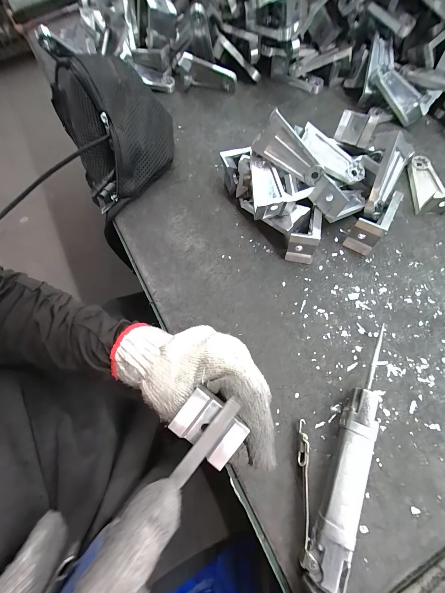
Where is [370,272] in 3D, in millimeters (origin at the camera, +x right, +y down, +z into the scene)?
(178, -29, 295)

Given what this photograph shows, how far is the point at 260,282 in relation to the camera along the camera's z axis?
29.6 cm

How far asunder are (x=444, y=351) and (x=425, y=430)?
8.4cm

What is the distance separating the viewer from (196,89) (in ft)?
1.45

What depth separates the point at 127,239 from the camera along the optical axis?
13.11 inches

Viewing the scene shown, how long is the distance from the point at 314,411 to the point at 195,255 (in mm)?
221

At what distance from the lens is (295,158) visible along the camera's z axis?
0.977ft

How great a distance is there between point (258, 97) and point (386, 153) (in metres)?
0.27

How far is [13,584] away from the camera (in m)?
0.13

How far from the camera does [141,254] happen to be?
319 mm

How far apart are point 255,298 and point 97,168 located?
0.29 meters

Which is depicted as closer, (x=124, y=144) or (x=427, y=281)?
(x=427, y=281)

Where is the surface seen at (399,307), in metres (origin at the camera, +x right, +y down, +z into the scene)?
(0.199, 0.012, 0.276)

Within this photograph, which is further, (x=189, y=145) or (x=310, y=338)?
(x=189, y=145)

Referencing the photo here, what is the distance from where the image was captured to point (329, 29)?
1.314 feet

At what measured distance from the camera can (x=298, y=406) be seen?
24.4 centimetres

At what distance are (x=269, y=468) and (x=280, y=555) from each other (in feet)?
0.34

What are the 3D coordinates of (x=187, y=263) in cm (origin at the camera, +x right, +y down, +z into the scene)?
(-4.5, -4.1, 31.2)

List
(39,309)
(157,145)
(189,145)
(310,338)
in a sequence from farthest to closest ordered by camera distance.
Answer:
(189,145)
(157,145)
(310,338)
(39,309)

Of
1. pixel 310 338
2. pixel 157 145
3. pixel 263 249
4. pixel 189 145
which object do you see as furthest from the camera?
pixel 189 145

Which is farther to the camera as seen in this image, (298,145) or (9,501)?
(298,145)

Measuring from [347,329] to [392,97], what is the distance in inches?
14.68

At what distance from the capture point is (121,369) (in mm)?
214
